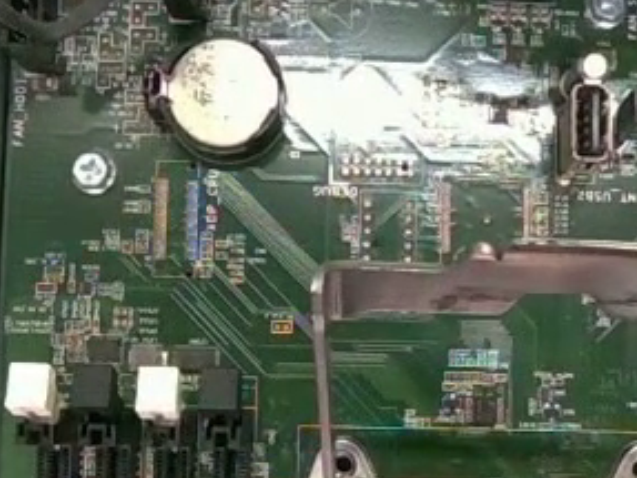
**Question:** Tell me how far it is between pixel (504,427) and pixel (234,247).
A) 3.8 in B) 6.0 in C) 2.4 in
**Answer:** C

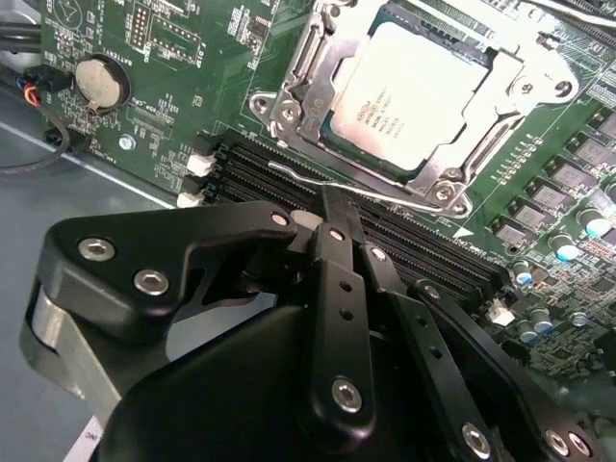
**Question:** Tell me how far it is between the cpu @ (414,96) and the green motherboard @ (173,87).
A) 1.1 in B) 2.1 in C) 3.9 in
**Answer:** C

